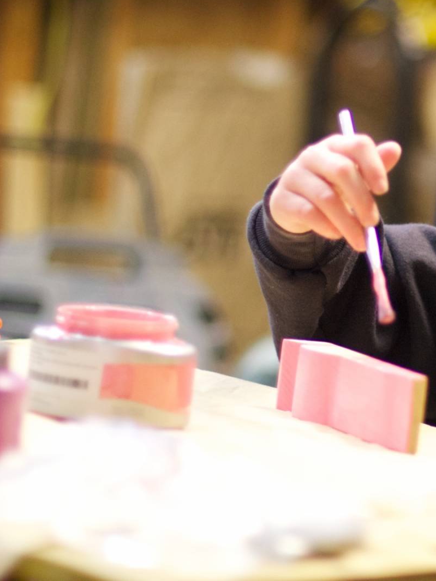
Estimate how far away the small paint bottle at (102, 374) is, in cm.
146.1
